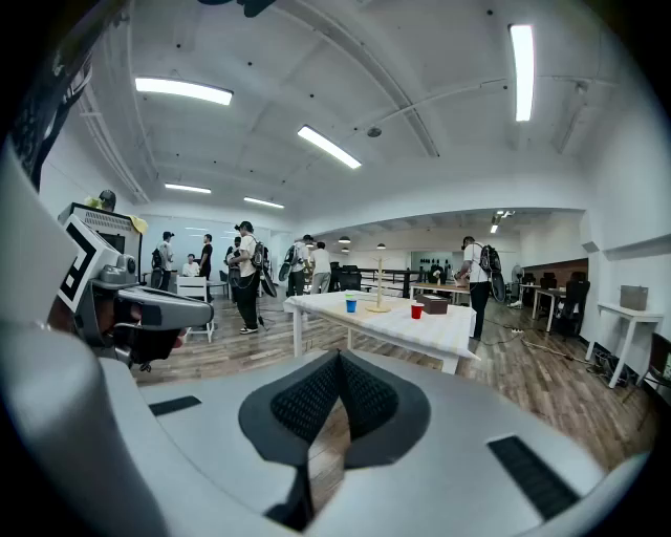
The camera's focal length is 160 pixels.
[INFO] Distance (the point at (340, 312), the point at (319, 184)) (feet): 17
[INFO] the point at (315, 310) vs the point at (425, 242) nearer camera: point at (315, 310)
[INFO] range to the point at (340, 312) (feet): 3
[INFO] 3D distance between the point at (297, 349) and the point at (315, 310) (feet): 2
[INFO] deeper of the point at (373, 192) and the point at (297, 349): point at (373, 192)
[INFO] farther from camera (the point at (319, 184) vs the point at (434, 189)): point at (319, 184)
